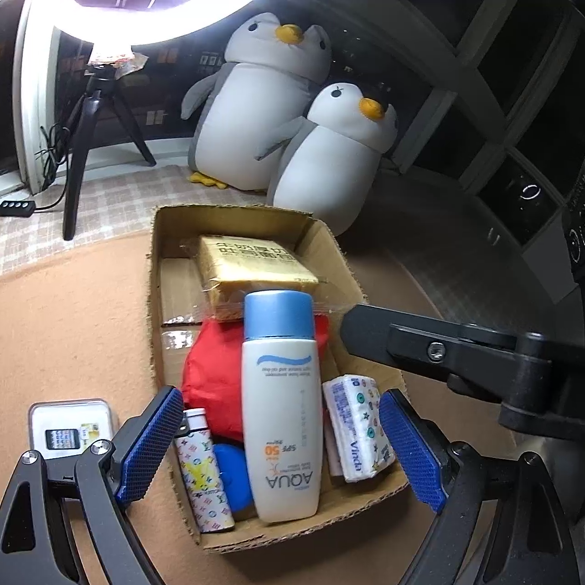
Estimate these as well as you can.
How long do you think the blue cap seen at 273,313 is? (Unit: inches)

1.6 inches.

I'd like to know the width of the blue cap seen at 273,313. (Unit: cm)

2.8 centimeters.

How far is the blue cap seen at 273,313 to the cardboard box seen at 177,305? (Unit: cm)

11.9 centimeters.

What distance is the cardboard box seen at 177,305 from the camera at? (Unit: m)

0.242 meters.

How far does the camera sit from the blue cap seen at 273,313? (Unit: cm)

16.4 centimeters.

